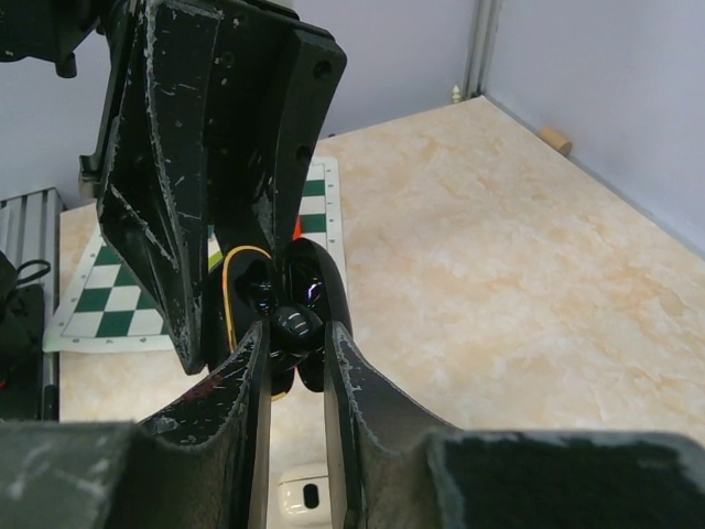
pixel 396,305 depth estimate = 53 centimetres
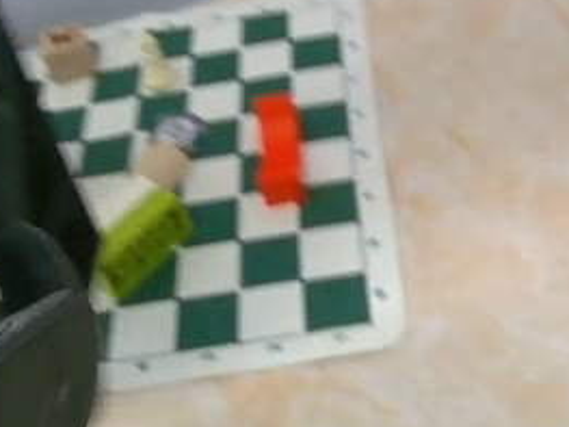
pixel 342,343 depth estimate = 52 centimetres
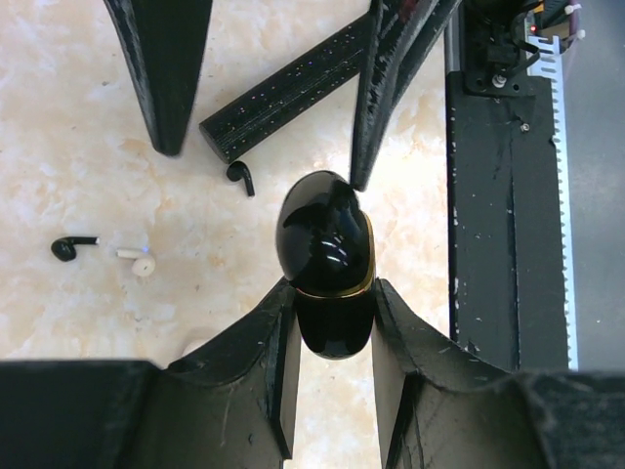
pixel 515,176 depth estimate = 40 centimetres
